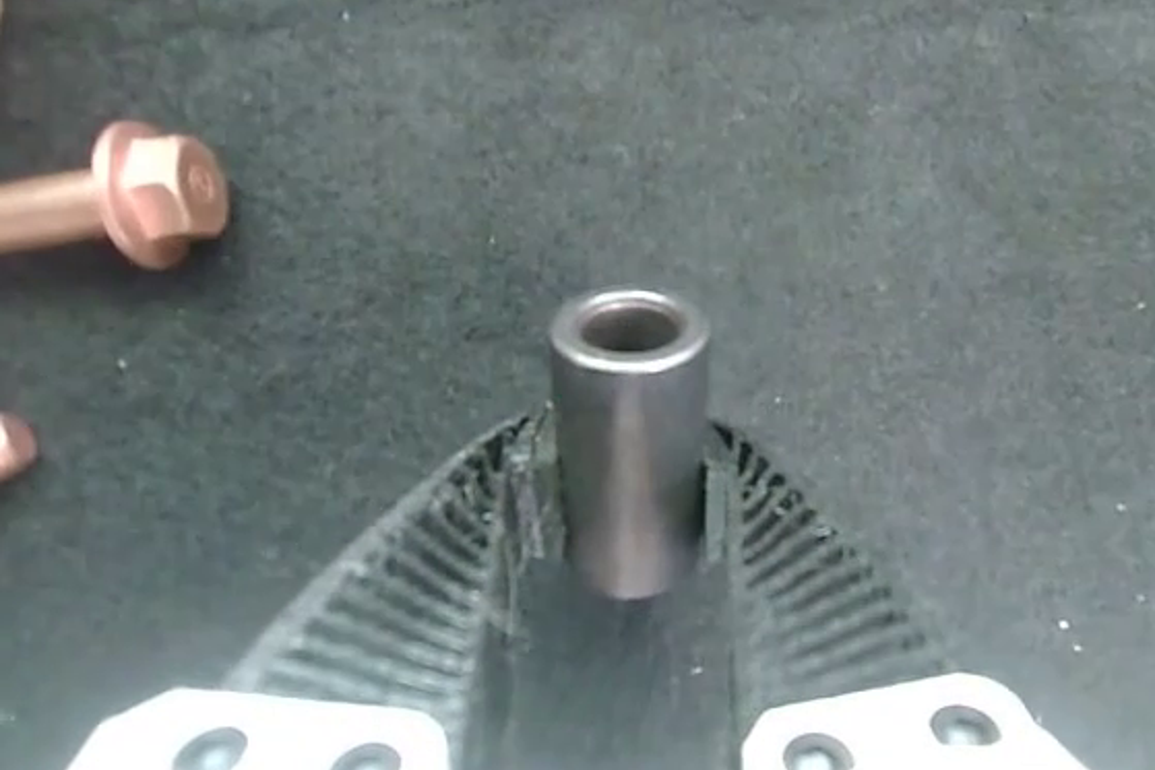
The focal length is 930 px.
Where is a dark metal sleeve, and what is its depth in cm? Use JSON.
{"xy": [631, 389], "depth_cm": 10.7}
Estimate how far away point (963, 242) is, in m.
0.152
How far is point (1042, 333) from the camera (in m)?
0.151
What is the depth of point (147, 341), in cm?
14.6
